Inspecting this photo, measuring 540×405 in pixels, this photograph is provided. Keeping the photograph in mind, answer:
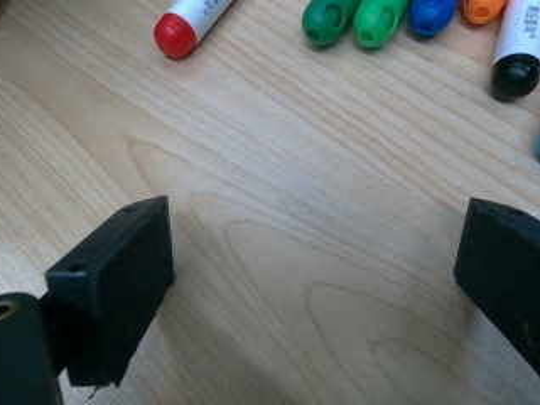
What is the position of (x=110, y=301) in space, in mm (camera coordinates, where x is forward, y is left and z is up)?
(63, 27, -17)

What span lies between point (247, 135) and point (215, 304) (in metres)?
0.057

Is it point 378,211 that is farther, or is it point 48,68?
point 48,68

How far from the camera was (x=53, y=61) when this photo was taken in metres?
0.144

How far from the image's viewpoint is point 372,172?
11.6 cm

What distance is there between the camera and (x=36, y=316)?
0.183ft

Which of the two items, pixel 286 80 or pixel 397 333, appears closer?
pixel 397 333

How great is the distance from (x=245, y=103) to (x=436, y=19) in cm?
7.8

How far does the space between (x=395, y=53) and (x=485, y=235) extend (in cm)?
9.1

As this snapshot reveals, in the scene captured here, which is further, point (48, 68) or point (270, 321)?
point (48, 68)

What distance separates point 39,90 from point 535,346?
0.166m

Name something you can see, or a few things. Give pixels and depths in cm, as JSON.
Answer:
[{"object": "coloured felt-tip markers", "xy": [377, 21], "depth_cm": 13.0}]

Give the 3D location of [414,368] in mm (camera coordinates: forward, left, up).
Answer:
(90, -36, -41)

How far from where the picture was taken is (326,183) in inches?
4.53

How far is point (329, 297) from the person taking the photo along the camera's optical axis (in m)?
0.099

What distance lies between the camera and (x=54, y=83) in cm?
13.8

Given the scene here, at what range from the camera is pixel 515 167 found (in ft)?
0.380

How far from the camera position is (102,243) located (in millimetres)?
67
